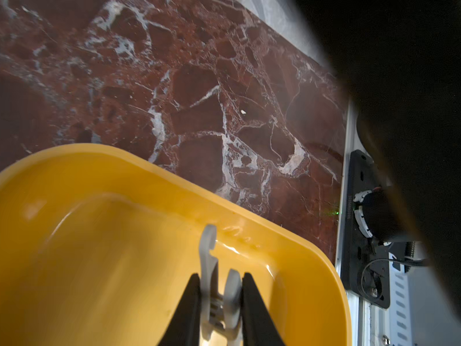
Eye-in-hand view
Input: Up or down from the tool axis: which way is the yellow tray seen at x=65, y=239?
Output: down
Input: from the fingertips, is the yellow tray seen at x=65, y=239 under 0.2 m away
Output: yes
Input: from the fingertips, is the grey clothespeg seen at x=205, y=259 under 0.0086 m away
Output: no
